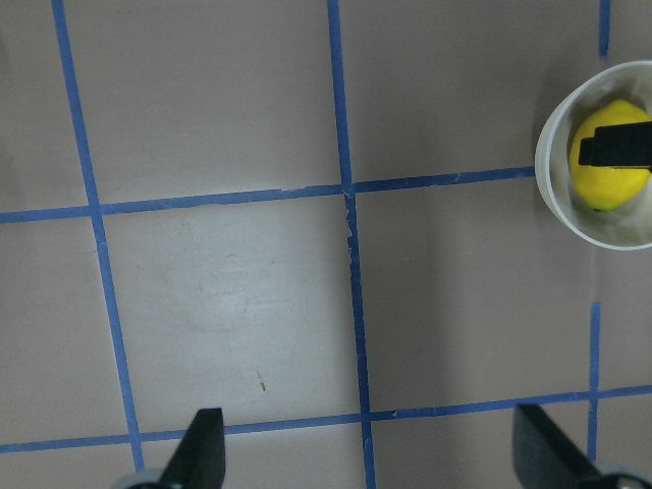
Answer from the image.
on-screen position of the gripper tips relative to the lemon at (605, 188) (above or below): below
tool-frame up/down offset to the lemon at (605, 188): up 78 mm
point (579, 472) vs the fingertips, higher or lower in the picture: lower
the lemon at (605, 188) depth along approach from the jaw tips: 255 mm
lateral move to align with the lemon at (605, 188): right 222 mm
